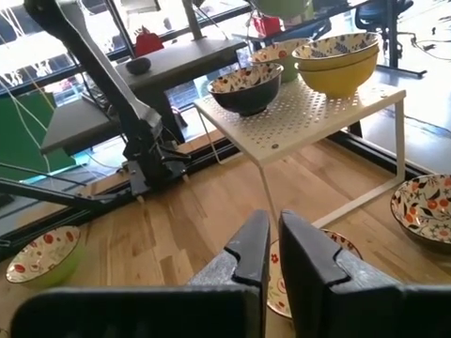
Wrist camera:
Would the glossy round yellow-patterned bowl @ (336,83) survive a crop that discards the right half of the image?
no
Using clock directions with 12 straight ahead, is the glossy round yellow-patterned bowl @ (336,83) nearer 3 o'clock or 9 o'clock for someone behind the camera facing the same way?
3 o'clock
